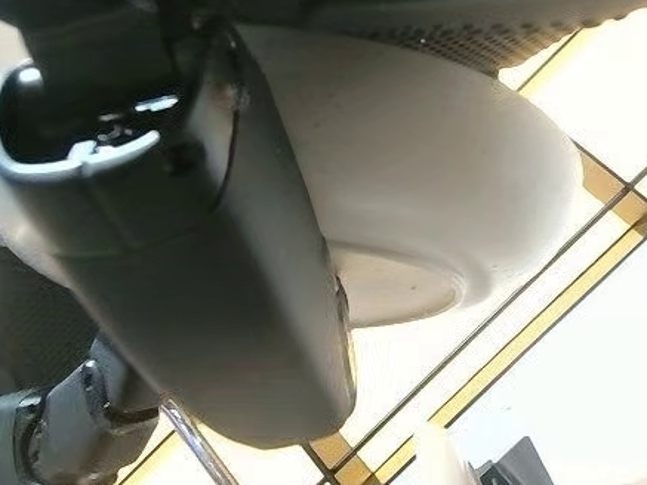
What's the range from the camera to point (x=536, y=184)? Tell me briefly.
Looking through the camera, point (x=536, y=184) is about 0.098 m away.
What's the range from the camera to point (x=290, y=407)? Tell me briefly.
Looking through the camera, point (x=290, y=407) is about 0.089 m away.
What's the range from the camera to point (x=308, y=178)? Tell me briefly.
Looking through the camera, point (x=308, y=178) is about 0.083 m away.
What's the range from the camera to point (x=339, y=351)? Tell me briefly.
Looking through the camera, point (x=339, y=351) is about 0.092 m away.
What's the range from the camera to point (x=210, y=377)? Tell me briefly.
Looking through the camera, point (x=210, y=377) is about 0.078 m away.
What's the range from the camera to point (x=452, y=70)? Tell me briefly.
Looking through the camera, point (x=452, y=70) is about 0.079 m away.
